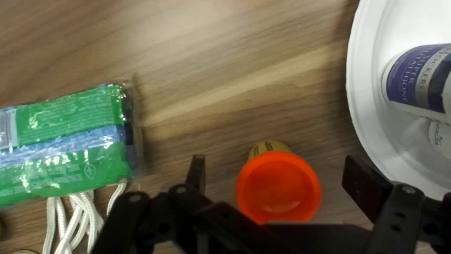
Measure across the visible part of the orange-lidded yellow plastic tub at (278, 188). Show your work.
True size ≈ 4.8 cm
Opposite edges: (236, 184), (318, 178)
Apparent size = sqrt((318 - 236)^2 + (184 - 178)^2) = 82 px
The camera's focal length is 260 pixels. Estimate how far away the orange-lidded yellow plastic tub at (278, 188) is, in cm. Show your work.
Distance = focal length * true size / apparent size = 260 * 4.8 / 82 = 15.2 cm
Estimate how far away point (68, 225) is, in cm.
22.3
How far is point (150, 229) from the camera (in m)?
0.11
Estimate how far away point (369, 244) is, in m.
0.07
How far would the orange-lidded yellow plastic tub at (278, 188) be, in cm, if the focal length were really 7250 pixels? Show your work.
Distance = focal length * true size / apparent size = 7250 * 4.8 / 82 = 424.4 cm
